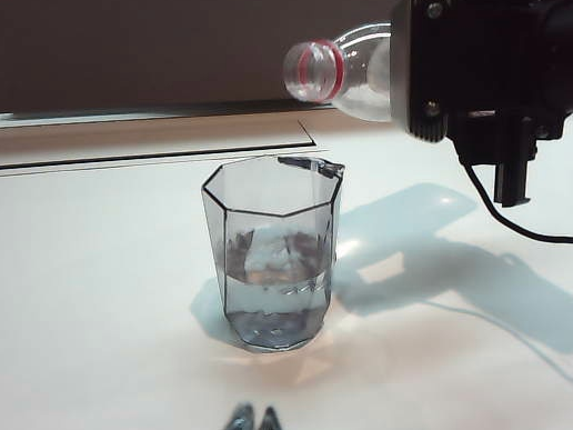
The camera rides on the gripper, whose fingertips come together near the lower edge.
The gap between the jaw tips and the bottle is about 9 in.
